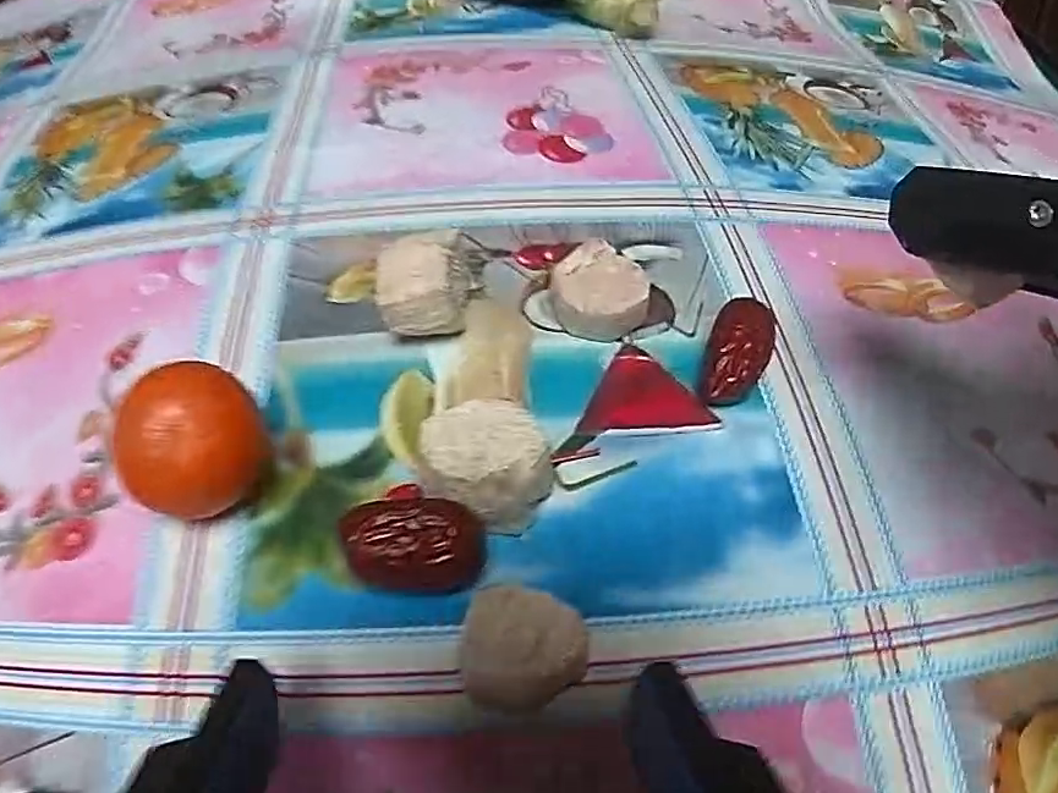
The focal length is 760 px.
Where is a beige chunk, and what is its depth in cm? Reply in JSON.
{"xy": [521, 635], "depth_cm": 12.9}
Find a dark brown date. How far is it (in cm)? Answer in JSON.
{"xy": [418, 548], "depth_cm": 14.0}
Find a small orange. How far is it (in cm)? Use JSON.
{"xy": [188, 442], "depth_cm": 14.3}
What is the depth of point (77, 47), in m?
0.360
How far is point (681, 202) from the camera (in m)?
0.227
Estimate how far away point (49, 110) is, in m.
0.306
